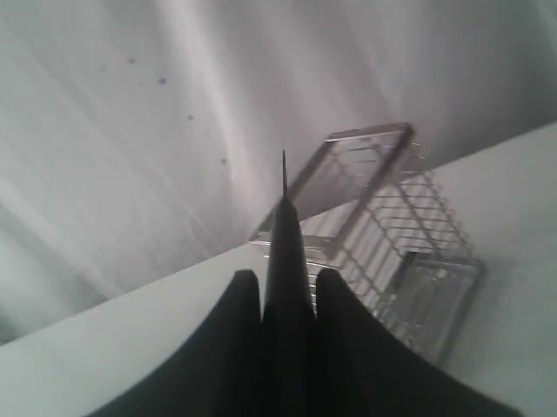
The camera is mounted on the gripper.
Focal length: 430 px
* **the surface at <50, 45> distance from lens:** 70.2 centimetres
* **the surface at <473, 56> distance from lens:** 64.1 centimetres
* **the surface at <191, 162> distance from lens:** 79.8 centimetres
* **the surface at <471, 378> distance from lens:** 40.2 centimetres
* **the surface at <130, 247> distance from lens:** 90.1 centimetres
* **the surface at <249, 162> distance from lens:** 78.9 centimetres
